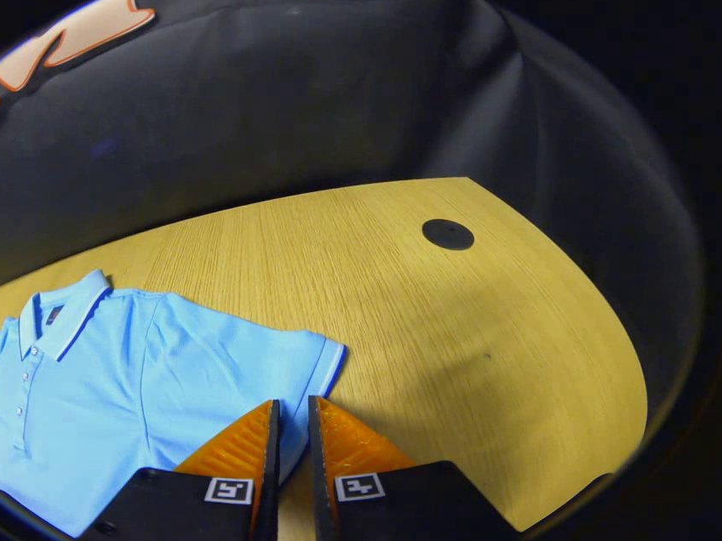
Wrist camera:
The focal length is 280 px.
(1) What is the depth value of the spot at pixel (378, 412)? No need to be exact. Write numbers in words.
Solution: thirteen centimetres
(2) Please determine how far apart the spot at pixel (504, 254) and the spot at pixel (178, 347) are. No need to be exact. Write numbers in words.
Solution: twenty-nine centimetres
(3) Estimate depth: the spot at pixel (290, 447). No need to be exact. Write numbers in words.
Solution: eleven centimetres
